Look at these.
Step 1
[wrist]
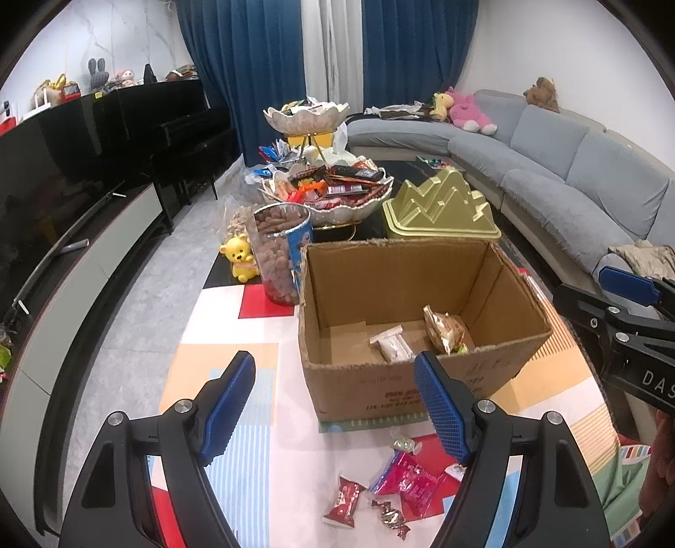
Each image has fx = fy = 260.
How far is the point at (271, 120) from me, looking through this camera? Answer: 465 mm.
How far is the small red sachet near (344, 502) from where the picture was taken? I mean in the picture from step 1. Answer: The small red sachet near (344, 502) sits about 195 mm away.
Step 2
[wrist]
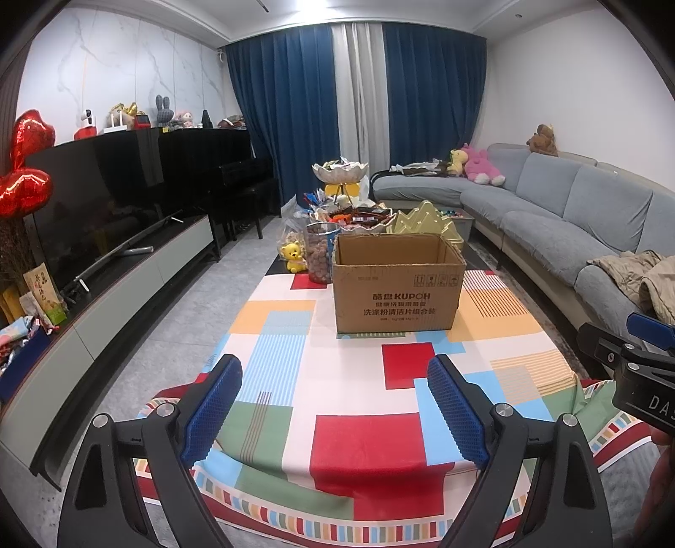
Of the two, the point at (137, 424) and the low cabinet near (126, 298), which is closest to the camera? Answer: The point at (137, 424), I think.
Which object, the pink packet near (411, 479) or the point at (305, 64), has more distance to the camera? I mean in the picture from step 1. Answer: The more distant is the point at (305, 64).
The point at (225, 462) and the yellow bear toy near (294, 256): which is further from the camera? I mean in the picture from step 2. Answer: The yellow bear toy near (294, 256) is deeper.
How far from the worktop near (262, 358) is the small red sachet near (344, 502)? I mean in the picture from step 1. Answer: approx 224 mm
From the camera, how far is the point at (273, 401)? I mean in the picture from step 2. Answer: The point at (273, 401) sits about 372 mm away.
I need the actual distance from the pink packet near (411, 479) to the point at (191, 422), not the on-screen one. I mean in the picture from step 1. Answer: The distance is about 235 mm.
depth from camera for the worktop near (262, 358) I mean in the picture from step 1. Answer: I'd estimate 351 mm.
